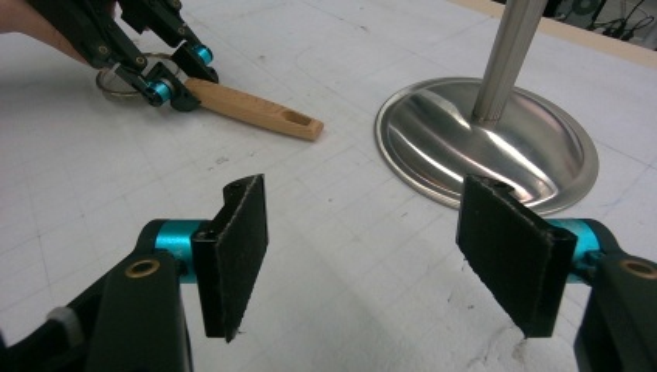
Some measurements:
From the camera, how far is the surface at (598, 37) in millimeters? about 343 millimetres
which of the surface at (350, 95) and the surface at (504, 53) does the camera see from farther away the surface at (350, 95)
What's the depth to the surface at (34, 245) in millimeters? about 192 millimetres
